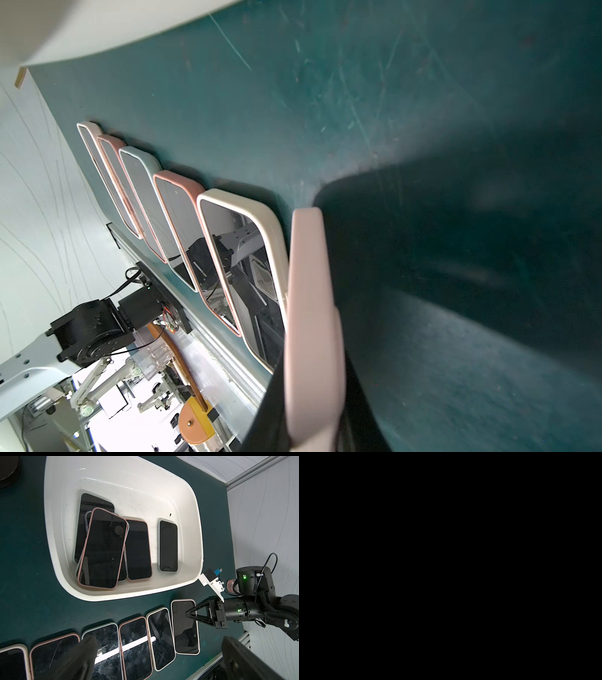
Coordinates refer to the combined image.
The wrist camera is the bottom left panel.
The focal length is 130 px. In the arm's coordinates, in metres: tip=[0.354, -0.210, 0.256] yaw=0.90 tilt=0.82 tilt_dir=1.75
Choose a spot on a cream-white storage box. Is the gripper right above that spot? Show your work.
Cream-white storage box: pixel (195, 517)
Going straight down, the gripper lands at: (97, 605)
Error right in the image ~ 0.247 m
Error up in the image ~ 0.232 m
Image right, in the arm's axes = (cos(yaw), sin(yaw)) = (cos(0.90), sin(0.90)) = (0.622, 0.783)
Image up, in the arm's axes = (-sin(yaw), cos(yaw)) = (-0.783, 0.622)
Move = error right * image right + error up * image up = 0.247 * (0.622, 0.783) + 0.232 * (-0.783, 0.622) = (-0.028, 0.338) m
New position = tip + move = (0.354, -0.210) + (-0.028, 0.338) = (0.326, 0.128) m
Distance to move = sqrt((-0.028)**2 + 0.338**2) = 0.339 m
Lined up (within 0.02 m)? 0.339 >= 0.02, so no
